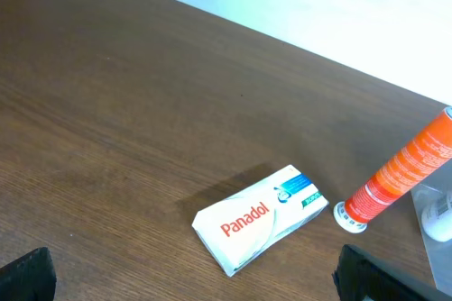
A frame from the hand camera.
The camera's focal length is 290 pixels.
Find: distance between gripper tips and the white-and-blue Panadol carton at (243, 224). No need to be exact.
Around 14 cm to the white-and-blue Panadol carton.
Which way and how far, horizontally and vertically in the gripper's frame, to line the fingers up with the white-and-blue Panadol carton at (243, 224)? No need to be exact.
Move the gripper 4 cm to the right and 8 cm down.
